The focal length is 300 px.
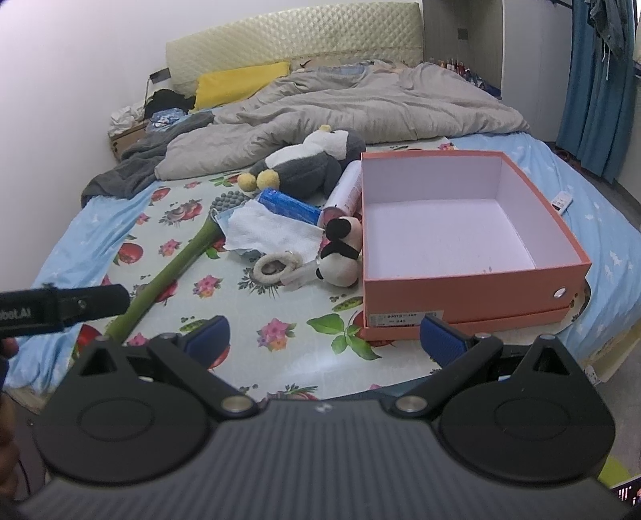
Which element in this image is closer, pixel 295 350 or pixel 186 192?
pixel 295 350

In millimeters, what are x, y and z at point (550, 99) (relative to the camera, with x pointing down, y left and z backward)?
(-1142, -1730, -1571)

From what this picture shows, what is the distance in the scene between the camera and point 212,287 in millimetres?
506

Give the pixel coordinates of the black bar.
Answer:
(60, 310)

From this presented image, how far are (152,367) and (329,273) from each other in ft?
1.231

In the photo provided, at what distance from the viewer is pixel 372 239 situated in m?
0.541

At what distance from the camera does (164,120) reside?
61.35 inches

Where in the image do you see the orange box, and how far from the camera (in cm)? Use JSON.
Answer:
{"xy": [473, 288], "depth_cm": 30.4}

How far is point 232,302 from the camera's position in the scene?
1.555 ft

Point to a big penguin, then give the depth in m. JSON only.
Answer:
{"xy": [309, 168], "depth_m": 0.602}

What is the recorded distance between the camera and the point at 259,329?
1.397ft

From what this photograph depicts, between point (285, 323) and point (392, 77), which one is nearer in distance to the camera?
point (285, 323)

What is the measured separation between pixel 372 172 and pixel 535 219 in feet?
1.081

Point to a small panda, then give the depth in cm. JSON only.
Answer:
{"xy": [341, 256], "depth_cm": 43.8}

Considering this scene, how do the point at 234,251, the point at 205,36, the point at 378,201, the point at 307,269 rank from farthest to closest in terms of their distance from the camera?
the point at 205,36, the point at 378,201, the point at 234,251, the point at 307,269

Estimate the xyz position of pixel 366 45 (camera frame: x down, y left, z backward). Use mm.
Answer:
(-1392, -285, -1689)

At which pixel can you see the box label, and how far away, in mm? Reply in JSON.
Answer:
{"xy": [405, 319], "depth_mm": 348}

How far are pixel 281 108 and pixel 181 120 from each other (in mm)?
1028

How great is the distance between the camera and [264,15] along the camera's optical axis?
1.526 meters

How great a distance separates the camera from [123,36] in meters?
1.407

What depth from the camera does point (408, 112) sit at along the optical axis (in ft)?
2.709

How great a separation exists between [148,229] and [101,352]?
71.1 cm
